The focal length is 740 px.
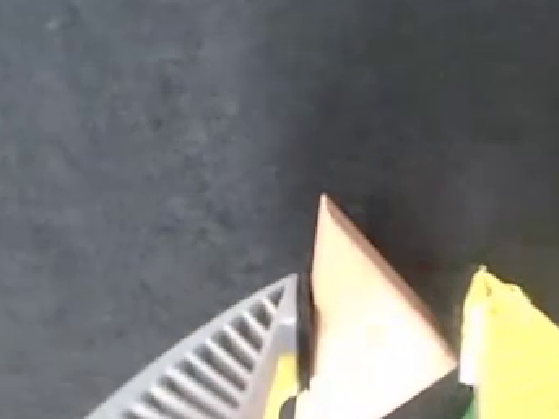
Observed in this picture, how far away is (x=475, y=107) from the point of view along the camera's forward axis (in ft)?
0.325

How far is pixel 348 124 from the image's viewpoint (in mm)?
102

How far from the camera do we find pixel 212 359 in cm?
10.6

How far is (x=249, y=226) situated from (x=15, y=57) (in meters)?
0.039

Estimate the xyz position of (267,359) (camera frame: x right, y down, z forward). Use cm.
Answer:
(-0.2, 2.1, 10.6)

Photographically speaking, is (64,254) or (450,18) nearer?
(450,18)

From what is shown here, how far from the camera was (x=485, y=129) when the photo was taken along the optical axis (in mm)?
101

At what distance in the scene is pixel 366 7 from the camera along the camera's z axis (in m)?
0.093

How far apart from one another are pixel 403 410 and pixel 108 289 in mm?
54

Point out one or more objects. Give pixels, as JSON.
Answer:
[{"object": "pale wooden triangle", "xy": [358, 341]}]

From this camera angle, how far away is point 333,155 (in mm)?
105

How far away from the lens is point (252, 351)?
0.352 feet

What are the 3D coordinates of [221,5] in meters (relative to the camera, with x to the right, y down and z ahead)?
(-0.007, -0.026, 0.095)

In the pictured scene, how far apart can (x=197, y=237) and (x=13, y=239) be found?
0.028m

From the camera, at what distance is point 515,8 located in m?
0.092

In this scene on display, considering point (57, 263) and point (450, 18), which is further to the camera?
point (57, 263)
